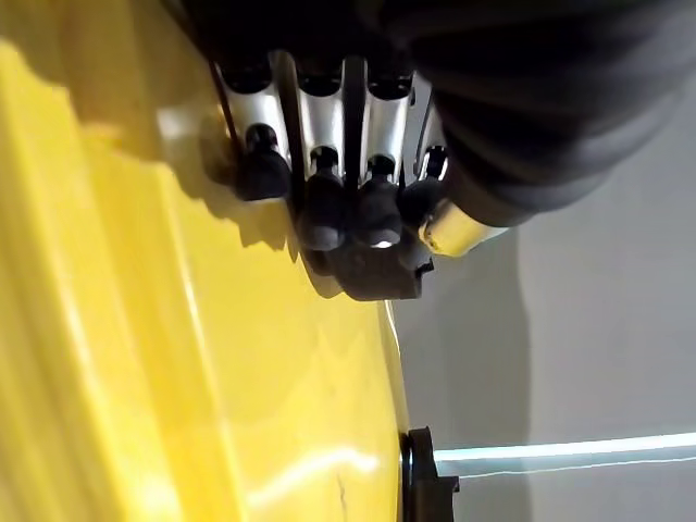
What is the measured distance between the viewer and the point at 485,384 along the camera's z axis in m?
0.750

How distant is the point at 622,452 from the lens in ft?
2.415

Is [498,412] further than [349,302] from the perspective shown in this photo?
Yes

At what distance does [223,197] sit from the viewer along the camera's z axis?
81mm

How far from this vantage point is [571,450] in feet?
2.458

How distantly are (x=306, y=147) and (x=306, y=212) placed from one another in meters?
0.019

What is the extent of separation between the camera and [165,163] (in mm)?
65

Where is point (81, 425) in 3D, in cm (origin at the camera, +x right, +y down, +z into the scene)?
(-5.4, 2.8, 6.7)

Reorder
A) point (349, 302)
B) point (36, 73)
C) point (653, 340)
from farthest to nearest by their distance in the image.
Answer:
point (653, 340) > point (349, 302) > point (36, 73)

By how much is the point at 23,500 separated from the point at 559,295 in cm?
80.8

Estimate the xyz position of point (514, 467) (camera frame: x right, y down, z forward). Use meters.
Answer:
(0.355, 0.409, 0.763)

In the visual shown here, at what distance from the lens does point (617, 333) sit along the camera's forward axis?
0.700m

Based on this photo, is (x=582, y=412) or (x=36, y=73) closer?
(x=36, y=73)

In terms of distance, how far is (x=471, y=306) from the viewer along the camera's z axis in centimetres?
73.5

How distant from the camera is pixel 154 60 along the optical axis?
2.50 inches

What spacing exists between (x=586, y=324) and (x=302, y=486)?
0.775 m

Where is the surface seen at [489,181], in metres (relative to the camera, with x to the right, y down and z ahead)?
(0.026, -0.020, 0.065)

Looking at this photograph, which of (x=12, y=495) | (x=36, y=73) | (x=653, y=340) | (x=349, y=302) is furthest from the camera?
(x=653, y=340)

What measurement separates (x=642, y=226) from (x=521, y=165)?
818mm

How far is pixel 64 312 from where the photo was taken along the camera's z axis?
6.9 centimetres

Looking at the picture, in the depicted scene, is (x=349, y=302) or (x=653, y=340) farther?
(x=653, y=340)

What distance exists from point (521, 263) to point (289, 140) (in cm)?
71.2
